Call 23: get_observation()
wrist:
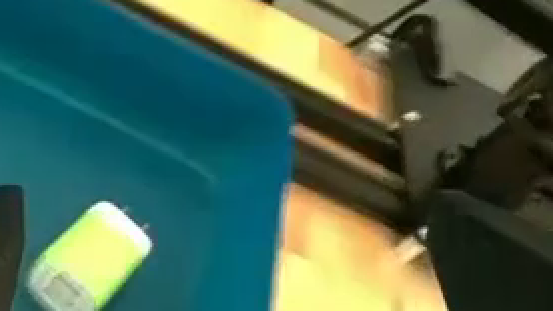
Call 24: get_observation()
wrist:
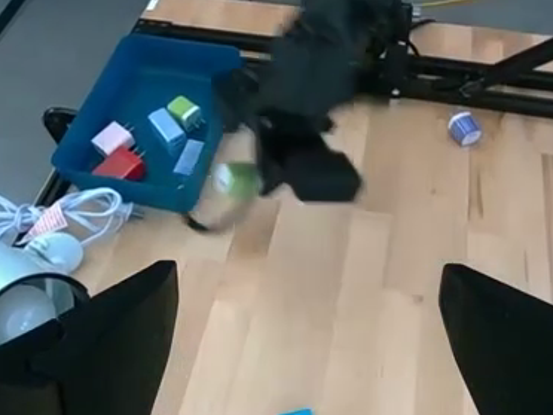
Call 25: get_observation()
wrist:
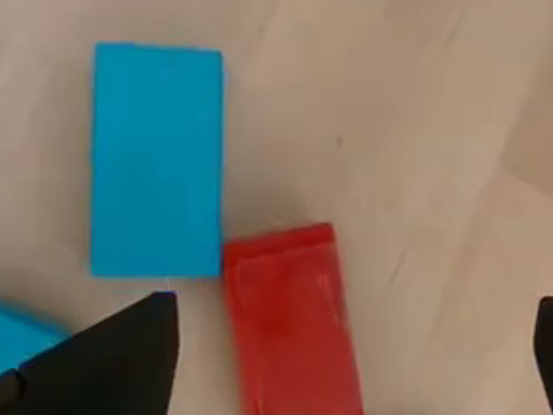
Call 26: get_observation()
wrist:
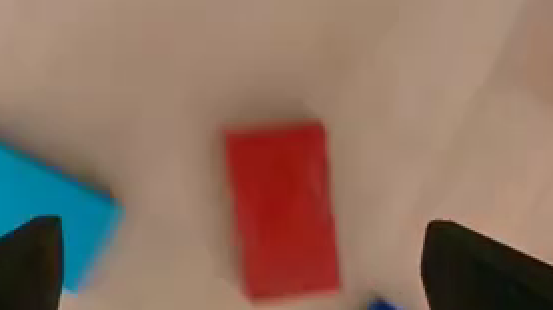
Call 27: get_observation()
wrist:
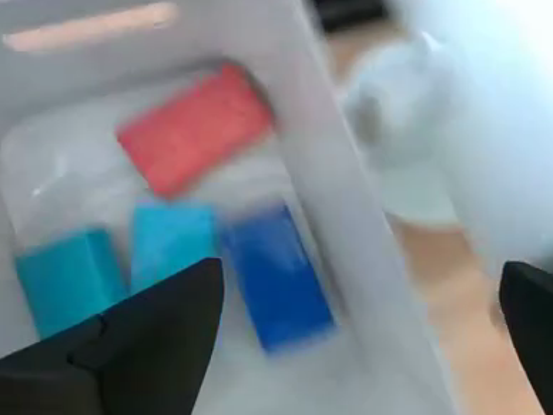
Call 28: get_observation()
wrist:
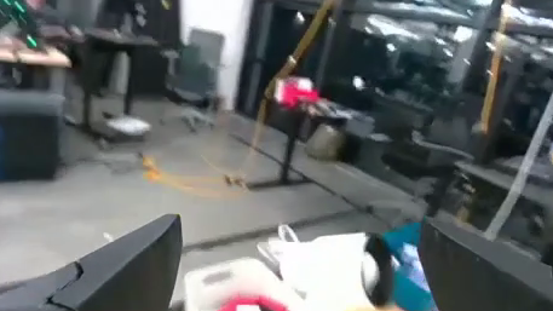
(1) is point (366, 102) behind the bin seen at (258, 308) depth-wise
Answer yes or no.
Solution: yes
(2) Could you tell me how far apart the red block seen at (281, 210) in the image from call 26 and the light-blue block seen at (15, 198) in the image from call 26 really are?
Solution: 9.3 centimeters
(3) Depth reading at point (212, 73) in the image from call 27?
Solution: 21.9 centimeters
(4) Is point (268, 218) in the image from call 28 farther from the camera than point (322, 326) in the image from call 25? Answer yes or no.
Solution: yes
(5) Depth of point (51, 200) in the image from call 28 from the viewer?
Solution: 242.5 centimeters
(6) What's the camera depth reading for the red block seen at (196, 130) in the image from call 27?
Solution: 20.7 centimeters
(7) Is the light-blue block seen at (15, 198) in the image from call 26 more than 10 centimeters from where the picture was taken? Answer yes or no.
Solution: yes
